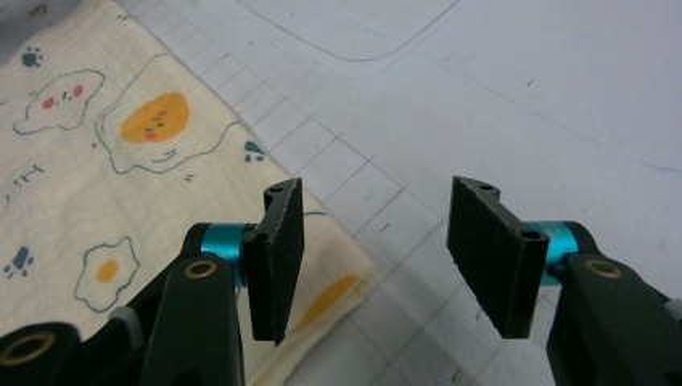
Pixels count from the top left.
**Question:** Of the point at <76, 353> and the cloth seen at <103, 176>, which has the smaller depth? Reply in plain English.
**Answer:** The point at <76, 353> is closest.

**Question:** What depth would a depth sensor at the camera report for the point at <415, 127>? Reply in plain English.
**Answer:** 14.7 centimeters, roughly.

**Question:** The point at <507, 49> or the point at <467, 298>, farther from camera? Reply in plain English.
**Answer:** The farther one is the point at <507, 49>.

**Question:** Please report the distance between the lens and the point at <558, 333>. Reply in plain English.
**Answer:** Around 6.7 centimeters.

**Question:** how far away is the point at <558, 333> from the cloth seen at <103, 176>
Reply in plain English.
**Answer:** It comes to 19.9 centimeters.

**Question:** Estimate depth: the point at <653, 110>. Reply in plain English.
**Answer:** It's about 12.7 centimeters away.

